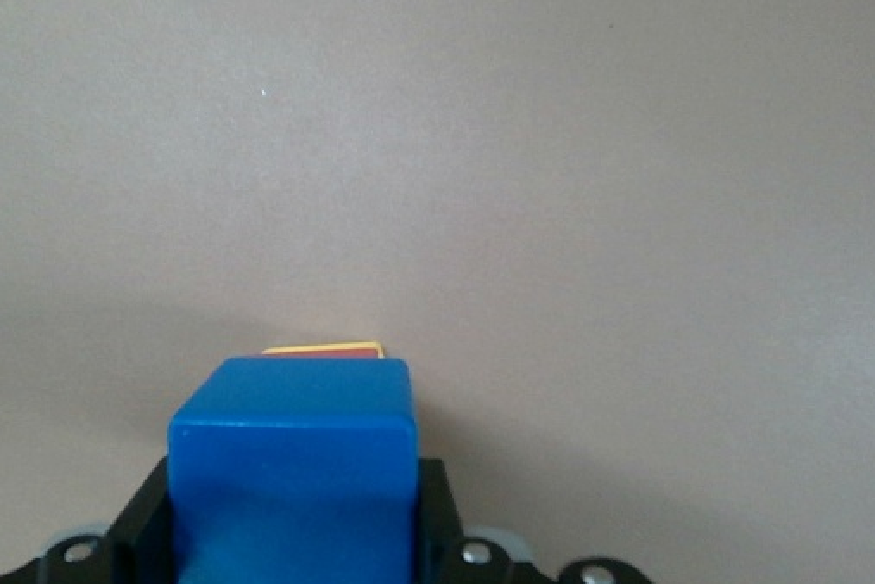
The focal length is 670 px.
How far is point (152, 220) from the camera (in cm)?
28.8
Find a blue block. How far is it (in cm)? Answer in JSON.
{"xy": [294, 451], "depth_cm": 12.8}
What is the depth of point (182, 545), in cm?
13.1
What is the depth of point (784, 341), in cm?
27.8
